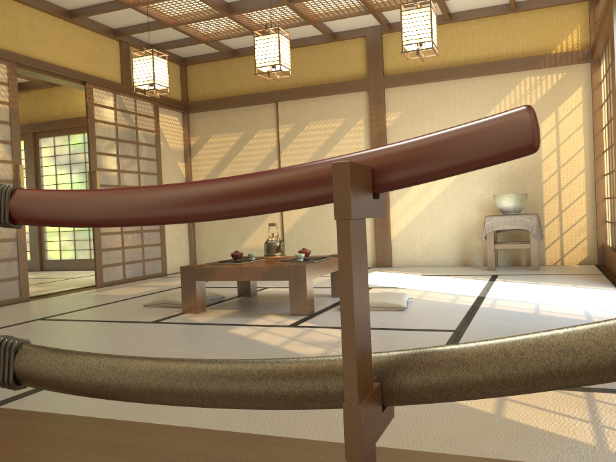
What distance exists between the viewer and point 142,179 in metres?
7.33

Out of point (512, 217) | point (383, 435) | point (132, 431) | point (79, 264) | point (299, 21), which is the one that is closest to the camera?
point (132, 431)

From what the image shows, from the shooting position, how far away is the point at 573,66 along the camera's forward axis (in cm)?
662

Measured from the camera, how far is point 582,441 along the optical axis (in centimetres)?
170

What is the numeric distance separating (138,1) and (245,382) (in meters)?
5.99

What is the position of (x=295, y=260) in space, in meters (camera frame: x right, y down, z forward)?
(-0.09, 0.22, 4.47)

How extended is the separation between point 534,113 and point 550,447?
1.30 m

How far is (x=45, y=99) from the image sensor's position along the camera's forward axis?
9366mm

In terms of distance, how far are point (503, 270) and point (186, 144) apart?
4604mm

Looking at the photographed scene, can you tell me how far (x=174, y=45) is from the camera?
7.52 m

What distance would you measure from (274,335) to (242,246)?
16.0 feet

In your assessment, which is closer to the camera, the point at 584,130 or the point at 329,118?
the point at 584,130

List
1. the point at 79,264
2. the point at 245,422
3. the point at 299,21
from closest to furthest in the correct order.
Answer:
the point at 245,422 → the point at 299,21 → the point at 79,264

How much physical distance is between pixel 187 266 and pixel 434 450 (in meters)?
3.00

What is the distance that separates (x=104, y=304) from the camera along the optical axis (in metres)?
5.11

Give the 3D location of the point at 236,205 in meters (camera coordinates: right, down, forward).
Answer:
(-0.10, -0.03, 0.80)

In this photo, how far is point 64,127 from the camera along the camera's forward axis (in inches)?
360

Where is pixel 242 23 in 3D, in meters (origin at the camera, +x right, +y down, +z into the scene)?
(-0.74, -2.36, 6.74)

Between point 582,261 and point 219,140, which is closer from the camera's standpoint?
point 582,261

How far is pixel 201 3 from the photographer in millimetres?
6193

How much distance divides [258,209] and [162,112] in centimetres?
755

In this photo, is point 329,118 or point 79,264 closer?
point 329,118

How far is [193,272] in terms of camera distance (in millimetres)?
4343
